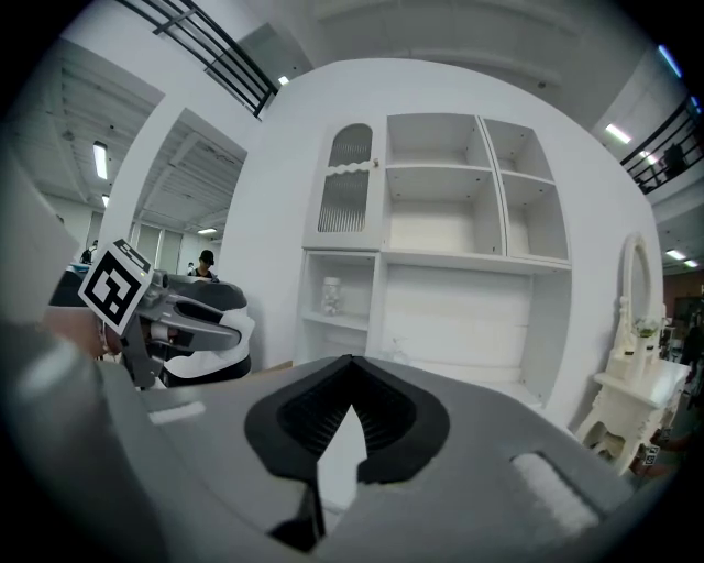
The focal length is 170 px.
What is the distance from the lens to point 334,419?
0.276 feet

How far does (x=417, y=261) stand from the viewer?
59.2cm

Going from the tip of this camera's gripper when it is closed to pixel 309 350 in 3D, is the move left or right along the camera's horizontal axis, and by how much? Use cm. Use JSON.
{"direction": "left", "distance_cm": 17.5}

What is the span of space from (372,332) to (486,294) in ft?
1.72

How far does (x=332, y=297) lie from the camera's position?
0.60 meters

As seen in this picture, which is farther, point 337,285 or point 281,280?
point 281,280

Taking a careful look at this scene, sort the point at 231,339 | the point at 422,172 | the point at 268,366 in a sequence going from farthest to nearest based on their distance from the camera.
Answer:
the point at 268,366 → the point at 422,172 → the point at 231,339

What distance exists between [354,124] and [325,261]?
621mm

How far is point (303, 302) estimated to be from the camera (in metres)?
0.59

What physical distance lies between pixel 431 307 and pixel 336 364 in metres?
0.67

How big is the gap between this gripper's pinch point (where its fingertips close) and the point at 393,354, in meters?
0.52

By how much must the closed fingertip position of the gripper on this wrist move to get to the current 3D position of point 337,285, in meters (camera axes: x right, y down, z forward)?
(-0.051, -0.022, 0.500)

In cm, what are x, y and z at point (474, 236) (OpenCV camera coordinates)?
(52.4, -17.2, 61.3)

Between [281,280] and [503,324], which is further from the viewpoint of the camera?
[281,280]

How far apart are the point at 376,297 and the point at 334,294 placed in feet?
0.54

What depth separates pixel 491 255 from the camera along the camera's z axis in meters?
0.40

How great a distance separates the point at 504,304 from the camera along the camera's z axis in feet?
1.84

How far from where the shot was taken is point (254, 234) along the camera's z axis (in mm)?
1037

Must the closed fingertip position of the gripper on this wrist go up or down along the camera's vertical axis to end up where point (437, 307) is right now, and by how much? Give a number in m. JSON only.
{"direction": "down", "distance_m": 0.077}

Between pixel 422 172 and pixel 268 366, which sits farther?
pixel 268 366

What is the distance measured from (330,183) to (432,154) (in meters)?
0.57

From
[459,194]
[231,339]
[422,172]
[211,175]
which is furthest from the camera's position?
[211,175]

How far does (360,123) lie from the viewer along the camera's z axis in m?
0.56

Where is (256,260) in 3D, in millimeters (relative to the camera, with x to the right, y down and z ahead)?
(-634, -111, 1007)

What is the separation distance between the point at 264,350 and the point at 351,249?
34.72 inches

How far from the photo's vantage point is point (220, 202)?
264.9cm

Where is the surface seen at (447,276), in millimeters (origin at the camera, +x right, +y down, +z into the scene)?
(403, -1, 656)
